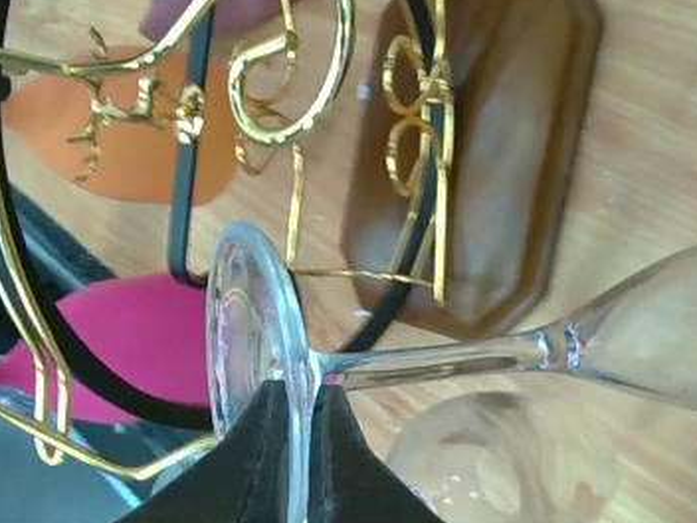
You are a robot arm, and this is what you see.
<question>Compute the depth of the dark brown wooden rack at (482, 109) in camera coordinates. (Unit: cm)</question>
<answer>~43.2 cm.</answer>
<question>Check the photo: how much farther is the spot at (618, 205) than the spot at (28, 272), in cm?</question>
<answer>~15.1 cm.</answer>
<question>From this vantage point, how far off is the spot at (460, 205), in cm?</question>
<answer>~43.7 cm.</answer>
<question>The spot at (181, 304) vs the spot at (28, 88): how much deeper into the scene is the first, in cm?</question>
<answer>~7.0 cm.</answer>
<question>Find the distance between the spot at (551, 288) and the camera. (Unit: cm)</question>
<answer>~42.2 cm.</answer>
<question>quick q: the spot at (145, 157) under 30 cm from the cam? (yes/no)</question>
<answer>No.</answer>
<question>Could you tell me how far apart the spot at (551, 288) and the spot at (145, 157) really are, in cm?</question>
<answer>~22.4 cm.</answer>
